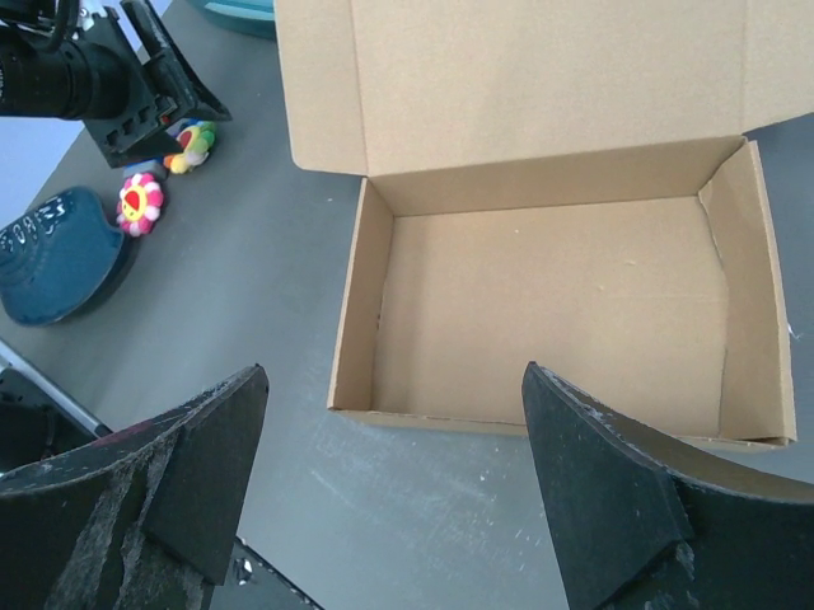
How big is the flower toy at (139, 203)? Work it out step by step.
Actual size ≈ 6.9 cm
Edge pixels: (131, 236), (148, 173)
Size in pixels = √((148 - 131)² + (236 - 173)²) = 65 px
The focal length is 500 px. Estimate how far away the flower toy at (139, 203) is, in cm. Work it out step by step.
Depth = focal length × actual size / size in pixels = 500 × 6.9 / 65 = 53.1 cm
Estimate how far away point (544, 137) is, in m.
0.337
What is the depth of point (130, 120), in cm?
41.2
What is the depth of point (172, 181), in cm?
54.7
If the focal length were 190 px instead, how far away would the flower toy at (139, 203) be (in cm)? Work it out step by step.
Depth = focal length × actual size / size in pixels = 190 × 6.9 / 65 = 20.2 cm
